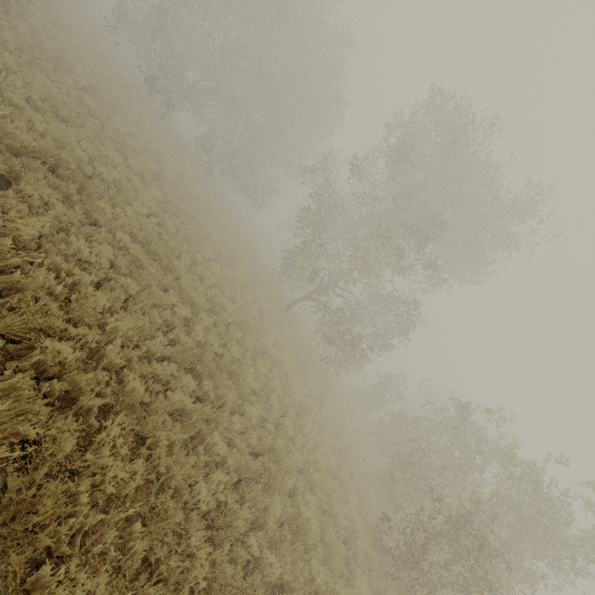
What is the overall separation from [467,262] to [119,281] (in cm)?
1802

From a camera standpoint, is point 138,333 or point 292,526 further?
point 292,526

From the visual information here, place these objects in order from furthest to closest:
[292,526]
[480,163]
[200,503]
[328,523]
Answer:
[480,163] → [328,523] → [292,526] → [200,503]

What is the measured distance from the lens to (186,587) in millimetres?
3770

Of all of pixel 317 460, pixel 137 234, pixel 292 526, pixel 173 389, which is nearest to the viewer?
pixel 173 389

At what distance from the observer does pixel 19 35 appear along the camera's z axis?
1027 centimetres

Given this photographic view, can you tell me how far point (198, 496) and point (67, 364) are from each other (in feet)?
9.87

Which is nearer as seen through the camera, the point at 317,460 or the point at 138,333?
the point at 138,333

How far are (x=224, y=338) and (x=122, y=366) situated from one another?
11.8ft

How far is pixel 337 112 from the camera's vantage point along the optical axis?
27297mm

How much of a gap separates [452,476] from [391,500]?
3.03 m

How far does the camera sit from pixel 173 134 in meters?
25.6

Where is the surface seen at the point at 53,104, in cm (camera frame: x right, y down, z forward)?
(-779, -616, 950)

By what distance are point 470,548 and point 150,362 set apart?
416 inches

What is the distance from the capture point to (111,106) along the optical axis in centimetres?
1509

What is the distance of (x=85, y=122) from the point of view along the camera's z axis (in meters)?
11.3

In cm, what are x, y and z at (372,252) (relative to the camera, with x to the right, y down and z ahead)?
(401, -242, 1595)

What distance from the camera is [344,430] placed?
48.2 feet

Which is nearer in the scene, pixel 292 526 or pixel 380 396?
pixel 292 526

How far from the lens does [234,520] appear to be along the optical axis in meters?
5.30

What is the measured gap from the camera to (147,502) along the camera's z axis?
4652mm

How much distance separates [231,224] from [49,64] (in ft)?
43.5

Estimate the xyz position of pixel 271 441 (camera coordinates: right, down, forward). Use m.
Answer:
(-0.76, 4.29, 8.89)
